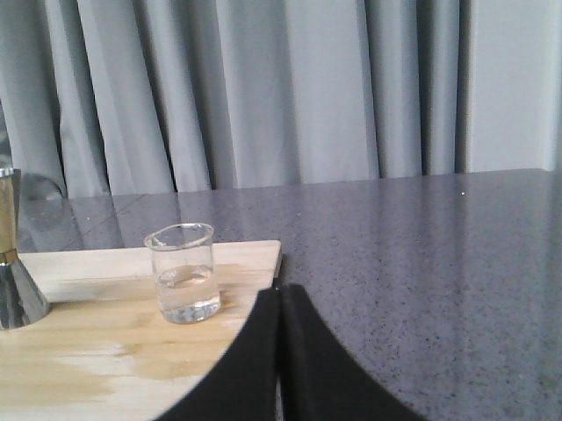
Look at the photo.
How far ahead along the tool axis is the jigger at (24, 304) from the TCP?
=> 178mm
In this wrist-cam shot, is the jigger at (24, 304) right of the fingers? True or false?
=> false
